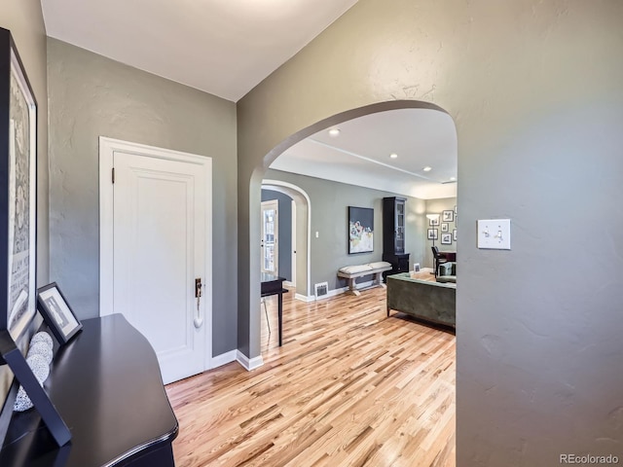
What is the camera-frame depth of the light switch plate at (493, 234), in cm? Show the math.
Opposite edges: (476, 234), (510, 234)
Actual span across the view ≈ 13.5 cm
Apparent span = 510 - 476 = 34 px
Focal length ≈ 260 px
Depth = focal length * actual span / apparent span = 260 * 13.5 / 34 = 103.2 cm
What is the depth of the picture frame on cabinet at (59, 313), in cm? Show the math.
Opposite edges: (41, 286), (72, 338)
Actual span across the view ≈ 30.9 cm
Apparent span = sqrt((72 - 41)^2 + (338 - 286)^2) = 61 px
Depth = focal length * actual span / apparent span = 260 * 30.9 / 61 = 131.7 cm
